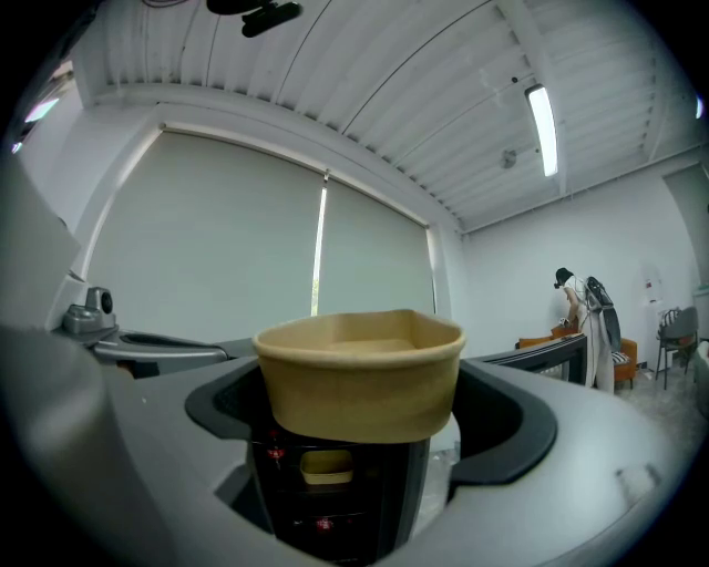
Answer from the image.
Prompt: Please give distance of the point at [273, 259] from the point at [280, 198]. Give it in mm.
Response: ~556 mm

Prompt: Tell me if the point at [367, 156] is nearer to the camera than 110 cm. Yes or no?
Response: No

